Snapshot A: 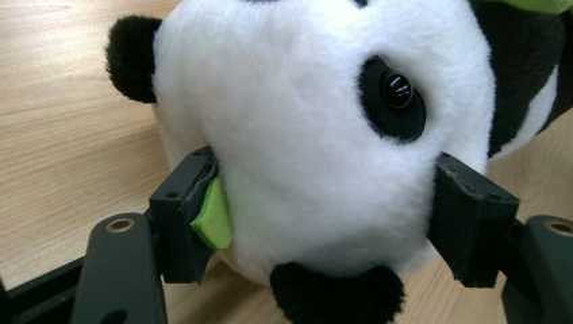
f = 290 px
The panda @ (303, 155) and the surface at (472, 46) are 6 cm apart.
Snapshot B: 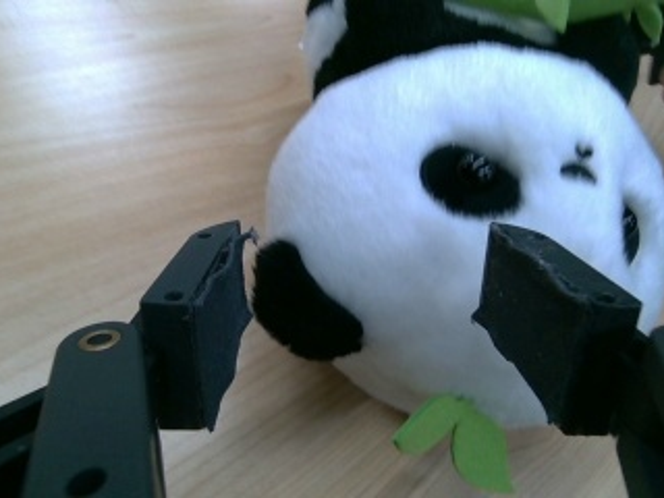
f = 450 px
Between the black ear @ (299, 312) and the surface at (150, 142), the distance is 13 cm.
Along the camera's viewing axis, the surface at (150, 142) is 22 cm out.
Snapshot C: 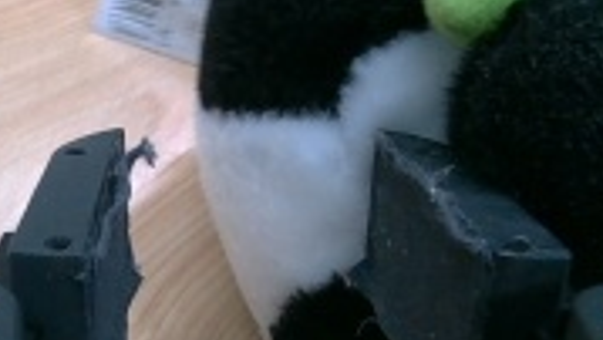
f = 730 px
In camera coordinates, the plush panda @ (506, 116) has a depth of 9 cm.
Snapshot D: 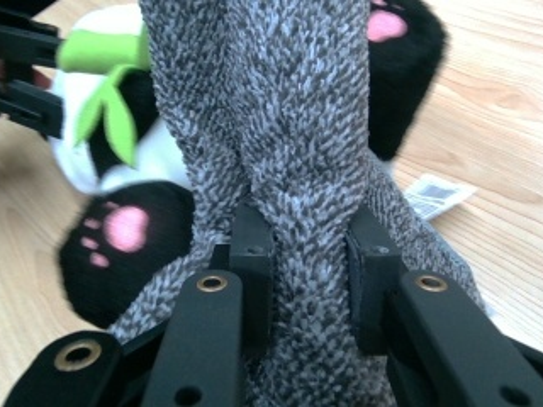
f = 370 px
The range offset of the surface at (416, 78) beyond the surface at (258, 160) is 4 cm.
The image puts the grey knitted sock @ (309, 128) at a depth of 8 cm.
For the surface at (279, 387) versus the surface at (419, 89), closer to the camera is the surface at (279, 387).
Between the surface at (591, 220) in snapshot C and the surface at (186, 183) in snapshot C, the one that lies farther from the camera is the surface at (186, 183) in snapshot C.
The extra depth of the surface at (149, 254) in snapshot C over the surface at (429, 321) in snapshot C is 8 cm.
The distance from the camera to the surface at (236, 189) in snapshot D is 10 cm.
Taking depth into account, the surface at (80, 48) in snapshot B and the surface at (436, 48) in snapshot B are 20 cm apart.
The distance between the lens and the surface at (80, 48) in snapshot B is 24 cm.
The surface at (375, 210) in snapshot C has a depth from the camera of 12 cm.
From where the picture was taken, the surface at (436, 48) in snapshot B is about 15 cm away.
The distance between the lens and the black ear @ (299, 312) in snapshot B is 14 cm.
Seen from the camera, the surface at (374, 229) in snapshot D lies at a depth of 8 cm.
